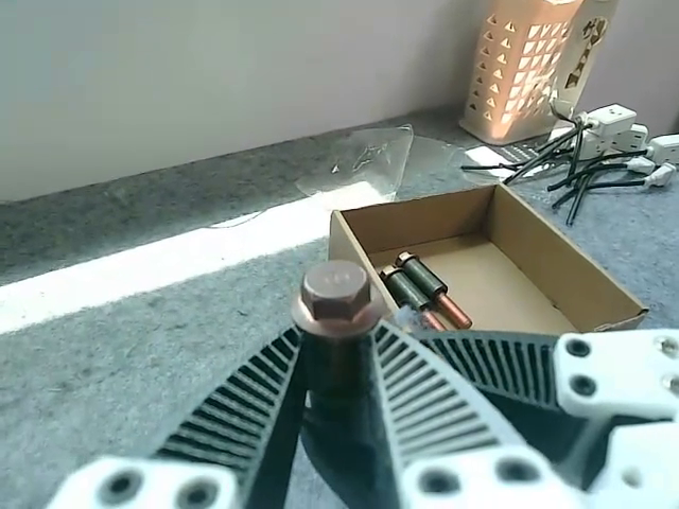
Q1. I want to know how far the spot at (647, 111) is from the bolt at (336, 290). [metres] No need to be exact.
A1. Roughly 1.13 metres.

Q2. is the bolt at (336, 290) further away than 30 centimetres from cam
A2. nope

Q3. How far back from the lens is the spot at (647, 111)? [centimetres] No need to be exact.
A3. Maybe 99 centimetres.

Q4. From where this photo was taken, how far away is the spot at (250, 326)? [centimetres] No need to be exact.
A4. Its depth is about 33 centimetres.

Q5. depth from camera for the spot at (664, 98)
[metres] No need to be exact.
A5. Its depth is about 1.00 metres.

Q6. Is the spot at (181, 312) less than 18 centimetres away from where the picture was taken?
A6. nope

